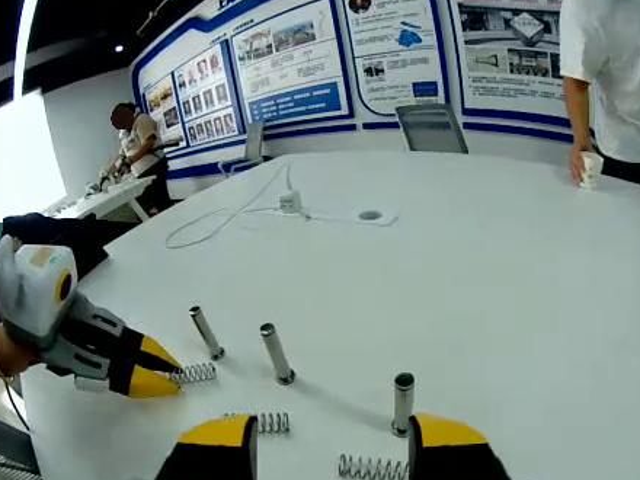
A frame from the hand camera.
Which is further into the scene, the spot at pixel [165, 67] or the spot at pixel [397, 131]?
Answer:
spot at pixel [165, 67]
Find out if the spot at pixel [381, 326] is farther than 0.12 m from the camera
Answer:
yes
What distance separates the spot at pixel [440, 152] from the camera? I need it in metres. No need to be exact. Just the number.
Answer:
1.4
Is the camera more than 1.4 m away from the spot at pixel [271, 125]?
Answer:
yes
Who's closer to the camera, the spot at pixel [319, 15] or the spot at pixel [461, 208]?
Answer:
spot at pixel [461, 208]
